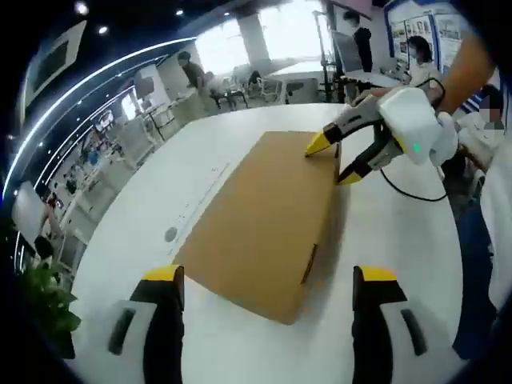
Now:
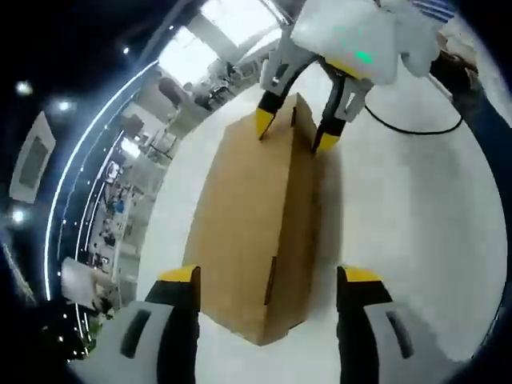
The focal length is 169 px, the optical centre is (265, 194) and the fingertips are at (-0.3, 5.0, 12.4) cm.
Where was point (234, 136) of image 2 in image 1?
[273, 142]
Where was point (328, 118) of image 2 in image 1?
[360, 162]
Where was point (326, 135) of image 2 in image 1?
[354, 174]
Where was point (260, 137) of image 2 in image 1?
[308, 154]
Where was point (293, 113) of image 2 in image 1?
[336, 148]
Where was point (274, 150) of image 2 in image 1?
[321, 171]
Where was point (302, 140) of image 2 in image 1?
[337, 170]
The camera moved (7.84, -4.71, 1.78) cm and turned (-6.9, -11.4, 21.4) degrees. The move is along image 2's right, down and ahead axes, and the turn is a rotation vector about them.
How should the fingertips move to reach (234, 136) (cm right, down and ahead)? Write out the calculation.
Same point in image 1: (273, 142)
Lens distortion: small
Without the rotation = (273, 142) rotated by (6.9, 11.4, -21.4) degrees = (283, 112)
Disparity in x = 283 - 234 = 49 px
Pixels from centre = 283 - 265 = 18 px
Depth = (focal length * move right - pixels from centre * move ahead) / disparity = (169 * 7.84 - 18 * 1.78) / 49 = (1324.96 - 32.04) / 49 = 1292.92 / 49 = 26.4 cm
Right of the camera: about -5.3 cm
Down from the camera: about -9.6 cm
From the fingertips = (right, down, depth) - fingertips = (-5.3, -9.6, 26.4) - (-0.3, 5.0, 12.4) = (-5.0, -14.6, 14.0) cm
Would the fingertips close on that exact spot? no
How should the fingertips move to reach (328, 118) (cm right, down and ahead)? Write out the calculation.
Same point in image 1: (360, 162)
Lens distortion: too large to triangulate
Estimated depth: about 15.8 cm
Right of the camera: about 6.6 cm
Down from the camera: about -8.2 cm
From the fingertips = (right, down, depth) - fingertips = (6.6, -8.2, 15.8) - (-0.3, 5.0, 12.4) = (6.9, -13.2, 3.4) cm
Would the fingertips close on that exact spot? no
